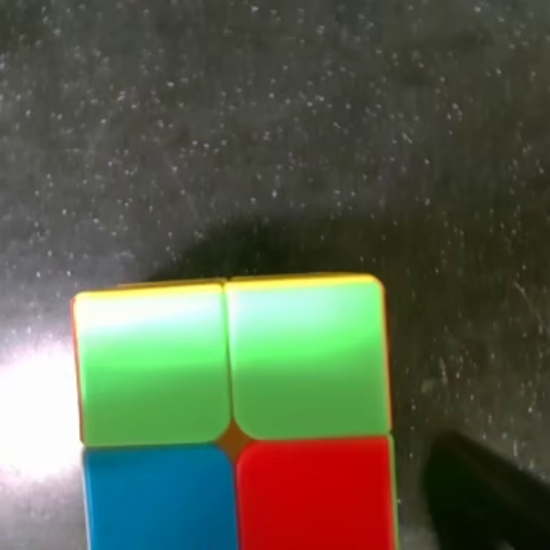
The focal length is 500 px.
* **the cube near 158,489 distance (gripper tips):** 2 cm.
